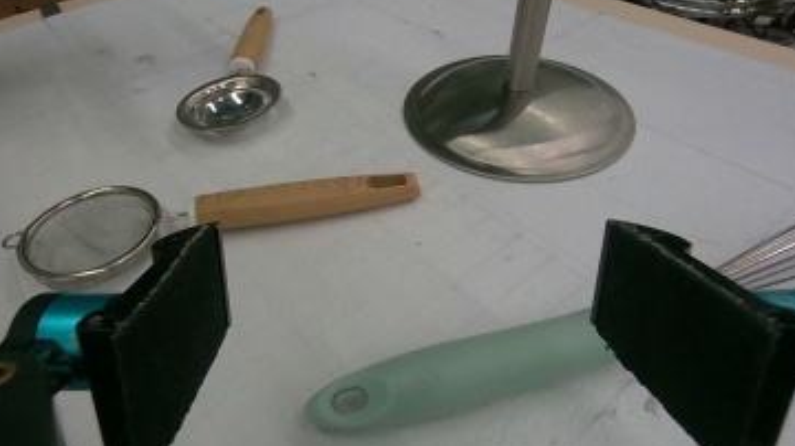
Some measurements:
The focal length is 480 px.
**Question:** How long is the wooden handle at (312, 199), measured along its longest visible side, in cm? Digits only.
**Answer:** 11.6

**Question:** the wooden handle at (312, 199), width
(in cm) Digits only.
**Answer:** 1.9

**Question:** closest to cam between the pale green handle at (464, 372) and the wooden handle at (312, 199)?
**Answer:** pale green handle

